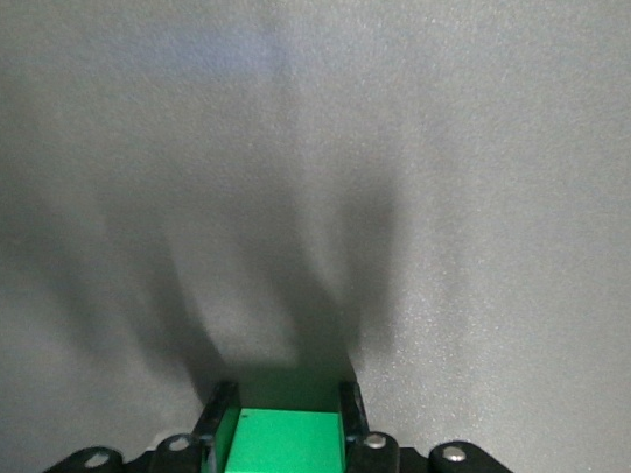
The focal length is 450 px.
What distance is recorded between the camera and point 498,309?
14.6 centimetres

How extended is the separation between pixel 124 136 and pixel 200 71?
29 mm

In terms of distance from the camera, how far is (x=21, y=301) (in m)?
0.143

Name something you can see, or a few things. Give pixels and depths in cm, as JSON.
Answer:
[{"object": "green cube", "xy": [279, 460], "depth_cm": 12.7}]

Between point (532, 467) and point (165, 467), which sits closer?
point (165, 467)

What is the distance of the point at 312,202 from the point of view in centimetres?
13.6

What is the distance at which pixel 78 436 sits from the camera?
0.156m

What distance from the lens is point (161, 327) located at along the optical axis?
14.6cm

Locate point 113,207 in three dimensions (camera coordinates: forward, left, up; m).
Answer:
(0.135, 0.060, 0.008)

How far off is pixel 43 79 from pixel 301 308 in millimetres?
98

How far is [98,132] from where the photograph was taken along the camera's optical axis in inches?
5.09

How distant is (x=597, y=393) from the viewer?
0.155 meters

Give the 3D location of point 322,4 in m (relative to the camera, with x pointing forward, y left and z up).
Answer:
(0.121, -0.002, 0.061)

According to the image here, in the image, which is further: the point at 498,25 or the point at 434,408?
the point at 434,408

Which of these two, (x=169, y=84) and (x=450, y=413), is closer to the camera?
(x=169, y=84)

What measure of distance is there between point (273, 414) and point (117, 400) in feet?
0.178

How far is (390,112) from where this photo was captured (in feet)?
0.424
